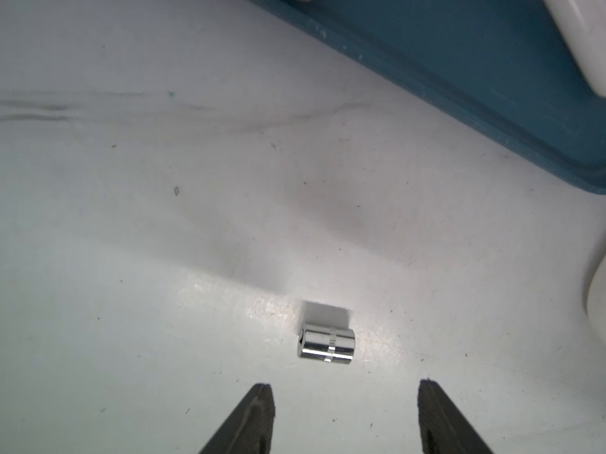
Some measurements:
How much should the end effector move right or left, up or down, and forward or back to get to the dark-blue tray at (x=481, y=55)?
A. left 57 millimeters, up 101 millimeters, forward 62 millimeters
B. right 57 millimeters, up 101 millimeters, forward 62 millimeters
C. right 57 millimeters, down 101 millimeters, forward 62 millimeters
D. left 57 millimeters, down 101 millimeters, forward 62 millimeters

B

